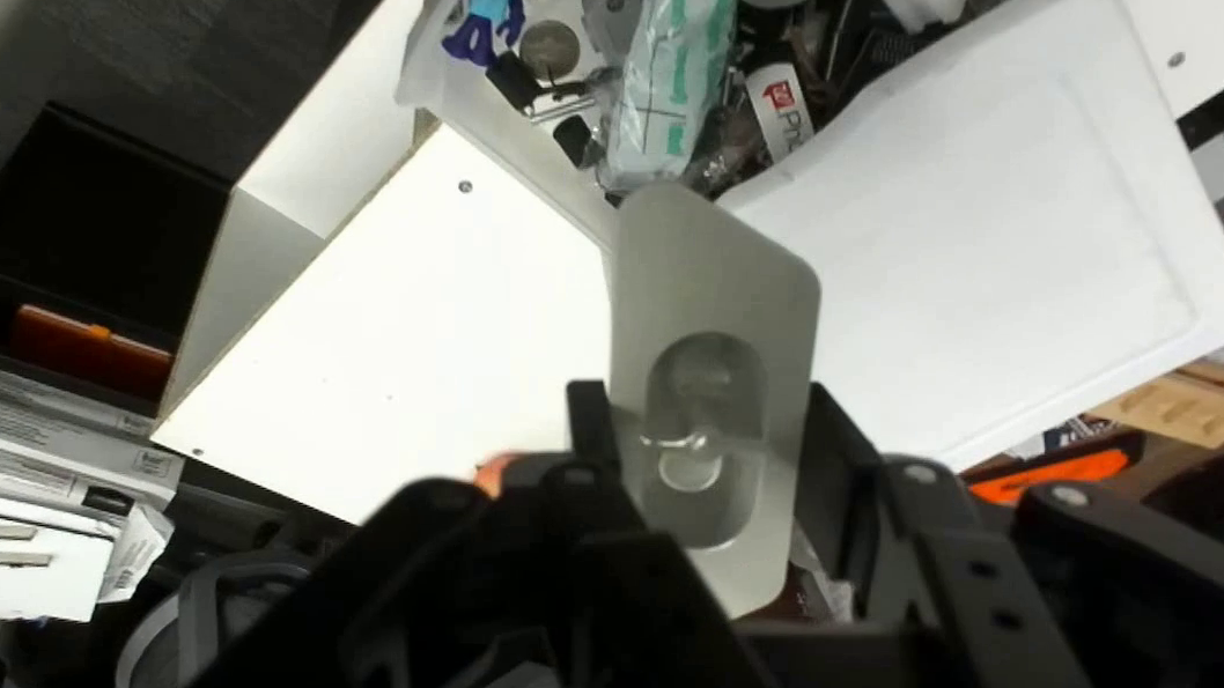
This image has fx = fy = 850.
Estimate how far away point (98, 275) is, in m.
1.11
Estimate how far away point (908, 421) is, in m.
0.37
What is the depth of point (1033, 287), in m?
0.31
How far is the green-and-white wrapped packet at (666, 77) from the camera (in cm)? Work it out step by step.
True size ≈ 3.3 cm
Edges: (621, 68), (721, 90)
Size in pixels = √((721 - 621)² + (90 - 68)²) = 102 px
Distance from the camera = focal length × true size / size in pixels = 850 × 3.3 / 102 = 27.5 cm
